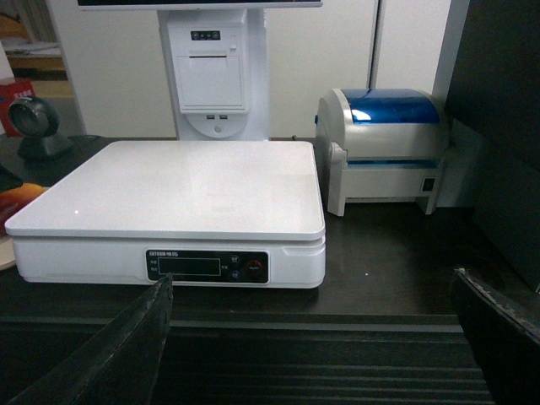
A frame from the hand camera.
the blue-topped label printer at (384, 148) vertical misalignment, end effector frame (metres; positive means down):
0.10
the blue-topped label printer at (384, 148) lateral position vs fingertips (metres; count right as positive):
0.14
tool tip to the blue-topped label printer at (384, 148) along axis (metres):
0.39
